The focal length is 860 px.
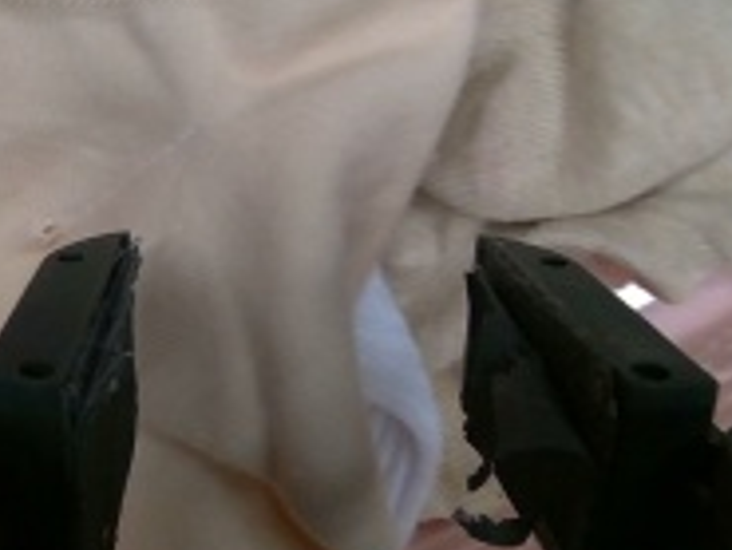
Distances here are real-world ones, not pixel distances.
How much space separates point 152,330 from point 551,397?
49mm

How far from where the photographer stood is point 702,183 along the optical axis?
15.2cm

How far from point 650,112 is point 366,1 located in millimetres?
53

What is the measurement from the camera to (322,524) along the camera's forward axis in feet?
0.346

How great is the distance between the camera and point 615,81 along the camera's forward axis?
5.51 inches

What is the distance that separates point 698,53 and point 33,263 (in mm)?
107

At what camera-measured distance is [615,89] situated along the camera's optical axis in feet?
0.459

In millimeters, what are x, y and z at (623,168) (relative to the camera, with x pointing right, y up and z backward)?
(39, 17, -142)

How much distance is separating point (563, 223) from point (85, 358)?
9.2cm

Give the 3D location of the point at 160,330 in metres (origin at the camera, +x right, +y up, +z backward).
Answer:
(-0.027, -0.007, -0.109)

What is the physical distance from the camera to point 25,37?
0.374ft

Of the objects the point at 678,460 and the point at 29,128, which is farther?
the point at 29,128

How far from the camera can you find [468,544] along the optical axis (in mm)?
166

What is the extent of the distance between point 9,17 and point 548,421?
8.8 centimetres

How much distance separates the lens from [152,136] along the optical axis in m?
0.112

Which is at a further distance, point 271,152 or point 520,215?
point 520,215

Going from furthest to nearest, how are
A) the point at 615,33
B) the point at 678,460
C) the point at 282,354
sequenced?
the point at 615,33 > the point at 282,354 > the point at 678,460

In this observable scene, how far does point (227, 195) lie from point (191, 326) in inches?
0.68

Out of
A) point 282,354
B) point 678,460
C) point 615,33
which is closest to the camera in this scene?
point 678,460

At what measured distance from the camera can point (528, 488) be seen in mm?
85

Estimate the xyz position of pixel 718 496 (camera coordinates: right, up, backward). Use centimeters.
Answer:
(2.8, -1.8, -7.4)

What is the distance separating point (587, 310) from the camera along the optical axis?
3.49 inches

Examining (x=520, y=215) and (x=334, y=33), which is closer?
(x=334, y=33)
